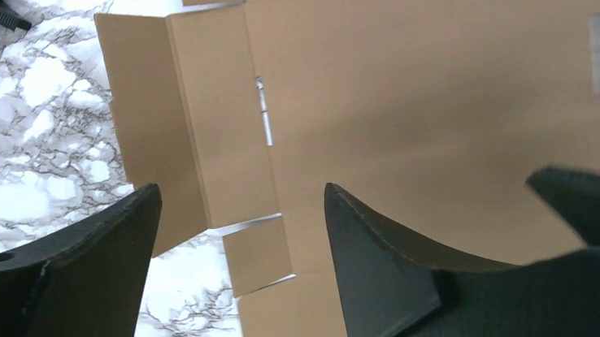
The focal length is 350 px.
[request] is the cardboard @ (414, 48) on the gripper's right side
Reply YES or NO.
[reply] YES.
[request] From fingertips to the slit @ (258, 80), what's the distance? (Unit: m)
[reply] 0.170 m.
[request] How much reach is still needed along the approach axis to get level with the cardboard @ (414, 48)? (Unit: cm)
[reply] 15.7 cm.
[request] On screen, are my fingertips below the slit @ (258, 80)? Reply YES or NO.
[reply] YES.
